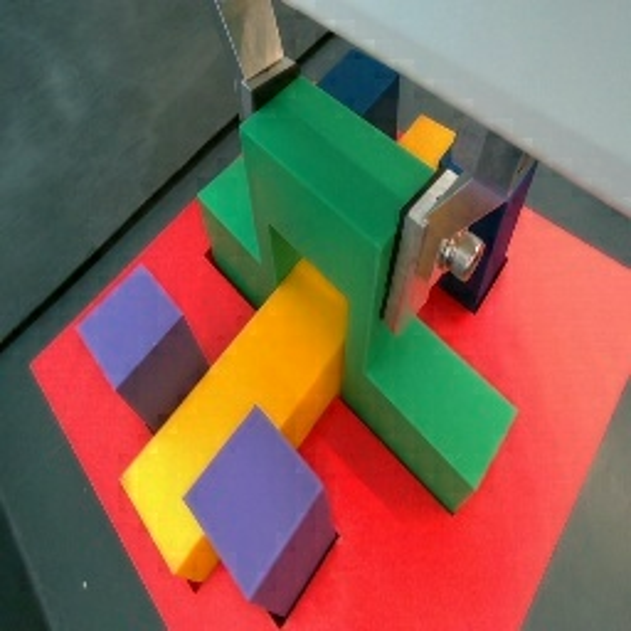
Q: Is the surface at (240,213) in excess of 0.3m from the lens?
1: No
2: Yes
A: 1
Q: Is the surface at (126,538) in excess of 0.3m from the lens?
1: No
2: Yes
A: 1
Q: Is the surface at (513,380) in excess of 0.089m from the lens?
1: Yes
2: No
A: 1
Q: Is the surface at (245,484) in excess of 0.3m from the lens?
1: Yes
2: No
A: 2
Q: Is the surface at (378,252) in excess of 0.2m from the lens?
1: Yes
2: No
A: 2
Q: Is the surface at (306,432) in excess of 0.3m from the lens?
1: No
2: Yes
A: 1
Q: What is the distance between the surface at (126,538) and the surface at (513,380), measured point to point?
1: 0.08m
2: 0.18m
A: 2
